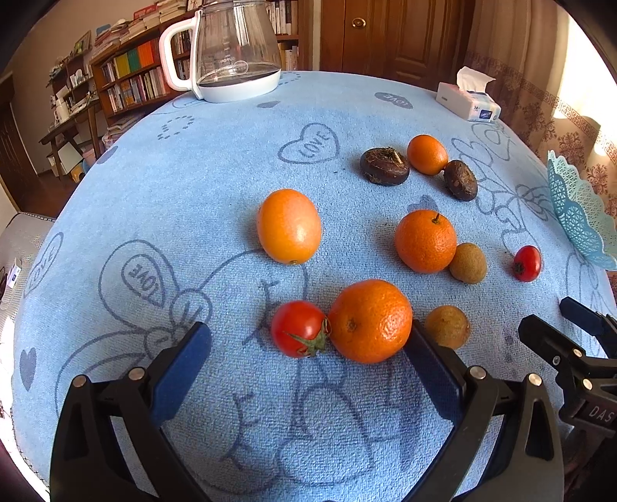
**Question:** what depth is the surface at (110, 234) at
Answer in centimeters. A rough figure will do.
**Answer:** 15 cm

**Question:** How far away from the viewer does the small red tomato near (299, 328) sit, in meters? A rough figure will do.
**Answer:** 0.10 m

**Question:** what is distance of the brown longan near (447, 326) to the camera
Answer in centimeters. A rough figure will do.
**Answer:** 10 cm

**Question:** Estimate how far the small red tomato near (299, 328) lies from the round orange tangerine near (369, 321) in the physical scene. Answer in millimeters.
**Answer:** 29 mm

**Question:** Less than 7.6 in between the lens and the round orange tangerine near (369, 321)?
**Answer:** yes

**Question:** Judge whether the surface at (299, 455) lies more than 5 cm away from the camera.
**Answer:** yes

